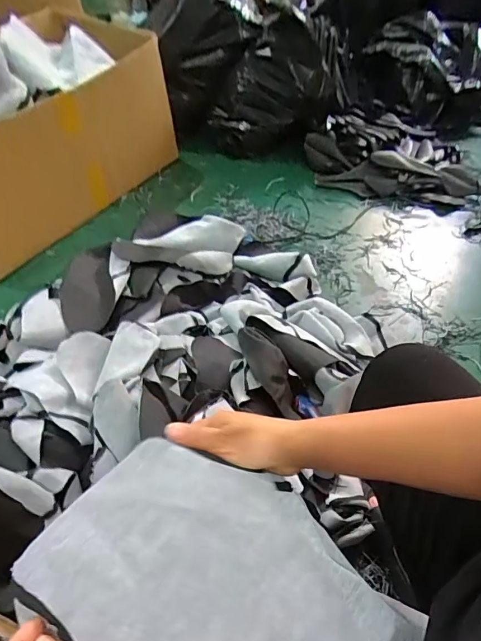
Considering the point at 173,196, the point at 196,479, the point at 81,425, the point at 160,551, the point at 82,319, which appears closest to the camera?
the point at 160,551

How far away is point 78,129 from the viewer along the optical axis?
1315 mm

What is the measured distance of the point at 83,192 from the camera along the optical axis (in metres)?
1.413

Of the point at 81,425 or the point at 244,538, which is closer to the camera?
the point at 244,538

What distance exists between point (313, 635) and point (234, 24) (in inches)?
67.95

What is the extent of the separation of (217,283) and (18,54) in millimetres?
670

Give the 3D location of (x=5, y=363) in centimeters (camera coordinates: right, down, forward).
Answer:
(-46.6, 11.5, 93.2)

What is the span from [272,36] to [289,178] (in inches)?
14.30

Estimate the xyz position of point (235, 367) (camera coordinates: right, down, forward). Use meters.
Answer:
(-0.004, 0.109, 0.833)

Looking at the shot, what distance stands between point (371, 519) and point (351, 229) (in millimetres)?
972

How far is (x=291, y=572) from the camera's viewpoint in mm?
293

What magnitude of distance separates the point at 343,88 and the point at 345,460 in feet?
5.521

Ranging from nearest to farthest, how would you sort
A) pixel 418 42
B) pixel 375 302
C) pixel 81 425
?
1. pixel 81 425
2. pixel 375 302
3. pixel 418 42

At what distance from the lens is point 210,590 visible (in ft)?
0.917

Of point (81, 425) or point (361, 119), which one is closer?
point (81, 425)

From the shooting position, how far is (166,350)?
2.997 feet

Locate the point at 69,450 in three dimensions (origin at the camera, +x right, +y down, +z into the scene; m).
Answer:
(-0.292, 0.239, 0.742)

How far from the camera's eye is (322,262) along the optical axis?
4.344ft

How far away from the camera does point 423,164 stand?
63.21 inches

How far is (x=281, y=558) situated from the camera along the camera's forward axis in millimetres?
301

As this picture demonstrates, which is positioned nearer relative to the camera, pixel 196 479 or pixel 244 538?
pixel 244 538

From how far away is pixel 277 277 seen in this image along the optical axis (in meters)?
1.238

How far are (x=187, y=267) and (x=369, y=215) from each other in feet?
2.158
